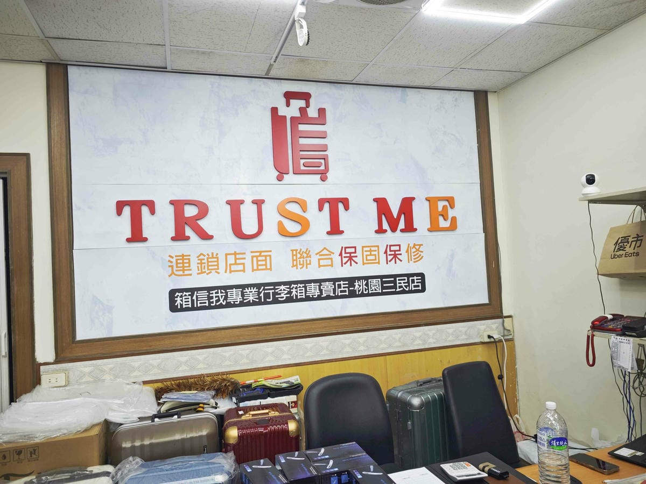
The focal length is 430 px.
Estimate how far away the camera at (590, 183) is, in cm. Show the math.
Endpoints: (590, 172), (590, 194)
True size ≈ 11.2 cm
Size in the image = 194 - 172 = 22 px
Depth = focal length · true size / size in the image = 430 · 11.2 / 22 = 218.9 cm
